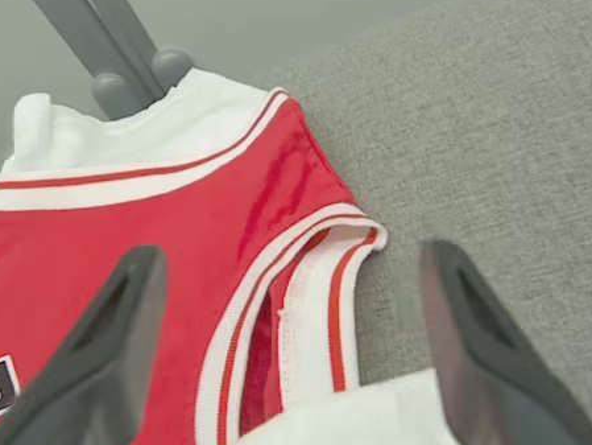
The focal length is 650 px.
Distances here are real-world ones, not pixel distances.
- d(point (361,108), point (572,226)): 4 in.
- point (361,108) distance to camera: 11 in.
- point (52,198) or point (459,148) farther away: Point (52,198).
- lens-to-point (489,366) distance: 3 in.
- point (572,226) range from camera: 8 in.
